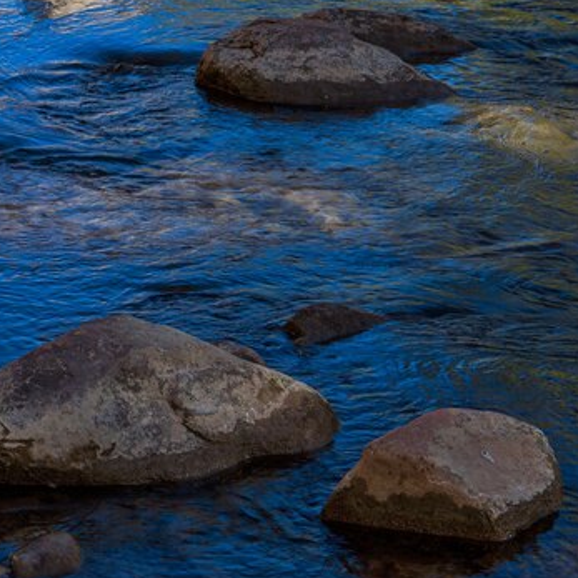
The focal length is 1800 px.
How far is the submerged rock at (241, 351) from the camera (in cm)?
552.0
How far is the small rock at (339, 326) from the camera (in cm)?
599.6
